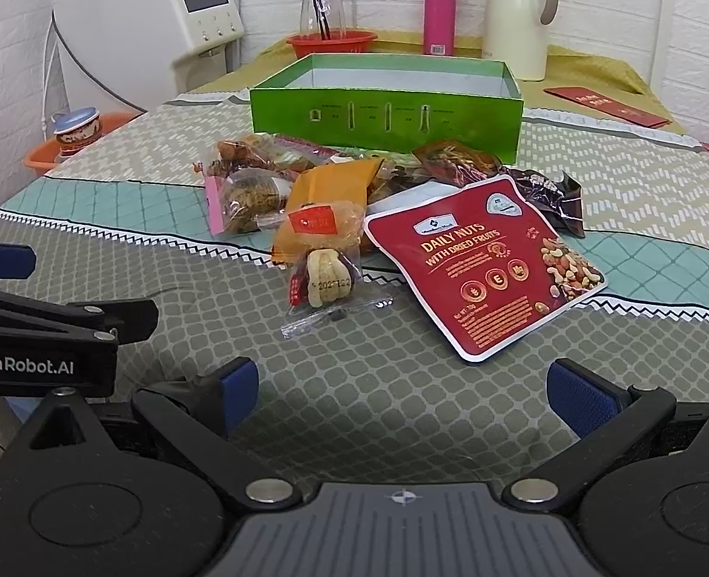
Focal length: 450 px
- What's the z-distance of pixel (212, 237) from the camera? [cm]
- approx. 33.7 cm
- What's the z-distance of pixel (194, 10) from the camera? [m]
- approx. 0.769 m
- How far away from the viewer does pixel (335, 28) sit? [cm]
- approx. 78.8 cm
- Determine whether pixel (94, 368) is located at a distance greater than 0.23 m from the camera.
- no
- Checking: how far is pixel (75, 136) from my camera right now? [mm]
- approx. 764 mm
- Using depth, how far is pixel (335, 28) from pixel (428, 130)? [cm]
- approx. 52.7 cm
